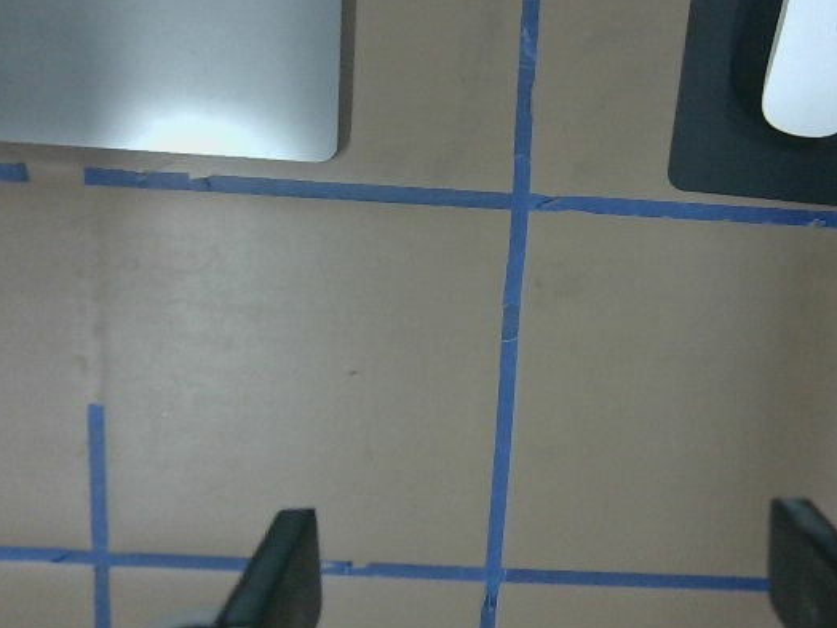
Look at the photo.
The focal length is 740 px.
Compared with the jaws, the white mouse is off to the right.
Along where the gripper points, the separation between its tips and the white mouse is 25.8 cm.
